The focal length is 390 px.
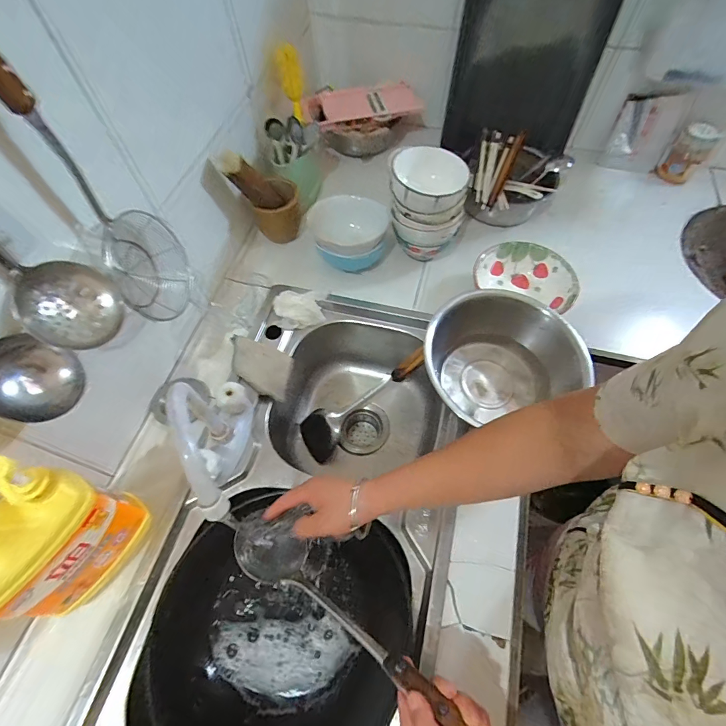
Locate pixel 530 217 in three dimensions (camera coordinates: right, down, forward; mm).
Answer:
(335, -289, 785)

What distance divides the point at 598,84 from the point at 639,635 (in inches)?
39.92

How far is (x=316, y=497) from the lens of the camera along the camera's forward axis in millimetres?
455

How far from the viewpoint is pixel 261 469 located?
0.599m

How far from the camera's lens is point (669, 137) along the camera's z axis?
824 millimetres

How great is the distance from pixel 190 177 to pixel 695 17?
0.824m

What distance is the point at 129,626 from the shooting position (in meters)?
0.485

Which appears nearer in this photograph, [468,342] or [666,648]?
[666,648]

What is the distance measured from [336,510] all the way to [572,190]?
0.800 meters

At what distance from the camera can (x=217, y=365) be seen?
0.673 m

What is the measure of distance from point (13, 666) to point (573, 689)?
0.652m

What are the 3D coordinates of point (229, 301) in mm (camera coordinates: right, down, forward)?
(-243, -111, 723)

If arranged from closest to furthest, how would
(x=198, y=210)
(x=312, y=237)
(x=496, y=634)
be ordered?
1. (x=496, y=634)
2. (x=198, y=210)
3. (x=312, y=237)

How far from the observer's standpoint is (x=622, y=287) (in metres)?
0.835

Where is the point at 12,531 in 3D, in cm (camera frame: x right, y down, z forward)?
(-32.4, 15.7, 36.6)

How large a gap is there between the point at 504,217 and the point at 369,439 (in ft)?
1.736

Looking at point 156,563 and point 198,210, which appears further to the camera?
point 198,210

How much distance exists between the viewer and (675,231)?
82.3cm

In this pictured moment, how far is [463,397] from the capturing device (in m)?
0.614

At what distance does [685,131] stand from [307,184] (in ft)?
2.596

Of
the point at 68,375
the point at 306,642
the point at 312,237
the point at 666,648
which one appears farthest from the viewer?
the point at 312,237

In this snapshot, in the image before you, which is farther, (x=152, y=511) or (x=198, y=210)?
(x=198, y=210)

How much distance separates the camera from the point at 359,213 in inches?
29.24
